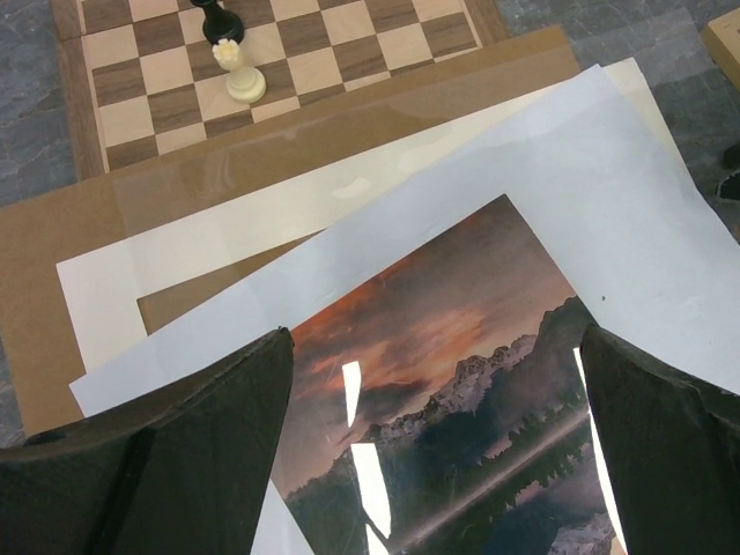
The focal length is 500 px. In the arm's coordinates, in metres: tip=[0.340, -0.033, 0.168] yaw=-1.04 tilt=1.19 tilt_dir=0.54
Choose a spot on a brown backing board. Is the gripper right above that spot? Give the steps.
Brown backing board: at (50, 228)
Where the gripper would land: (448, 387)
Offset right in the image ≈ -0.234 m
Offset up in the image ≈ 0.092 m
Image right, in the arm's axes = (cos(yaw), sin(yaw)) = (cos(-1.04), sin(-1.04)) = (0.506, -0.862)
Image up, in the arm's axes = (-sin(yaw), cos(yaw)) = (0.862, 0.506)
Move = offset right × image right + offset up × image up = -0.234 × (0.506, -0.862) + 0.092 × (0.862, 0.506) = (-0.039, 0.248) m
Target = tip + move = (0.340, -0.033) + (-0.039, 0.248) = (0.301, 0.215) m
Length of the move = √((-0.039)² + 0.248²) = 0.251 m
Lined up (within 0.02 m)? 0.251 ≥ 0.02, so no
